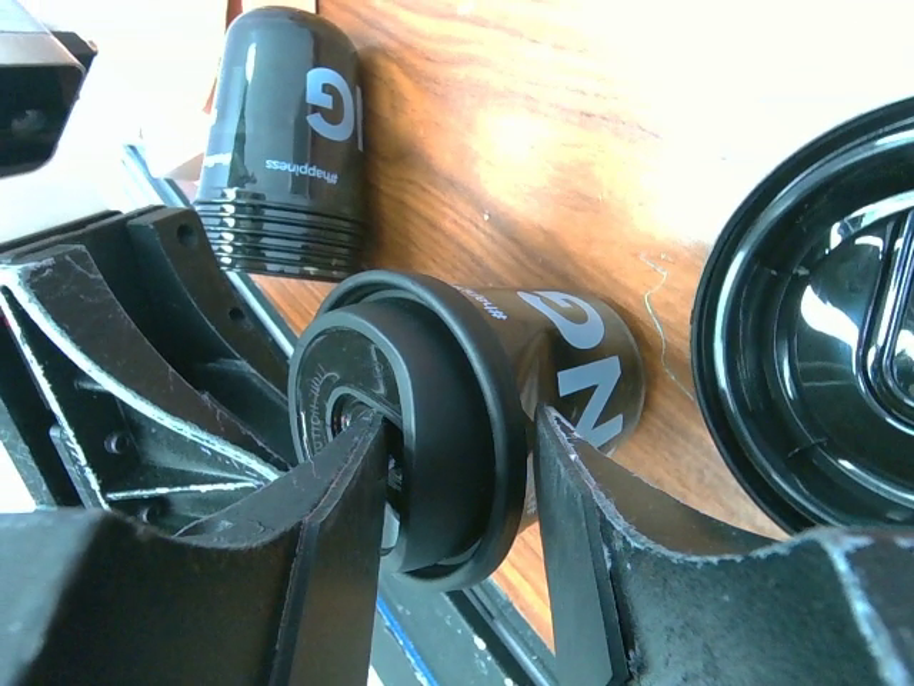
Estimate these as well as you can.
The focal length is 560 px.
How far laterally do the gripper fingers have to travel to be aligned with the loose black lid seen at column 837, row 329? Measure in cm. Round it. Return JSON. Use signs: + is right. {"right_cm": 8}
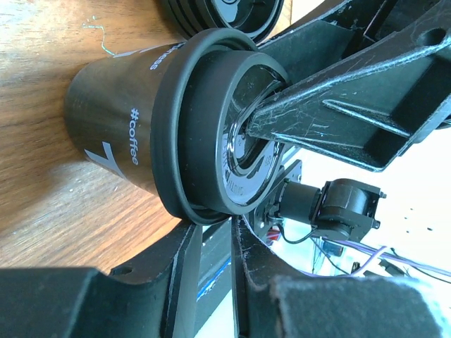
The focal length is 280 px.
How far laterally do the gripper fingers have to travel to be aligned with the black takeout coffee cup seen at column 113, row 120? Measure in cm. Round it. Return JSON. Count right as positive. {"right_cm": -4}
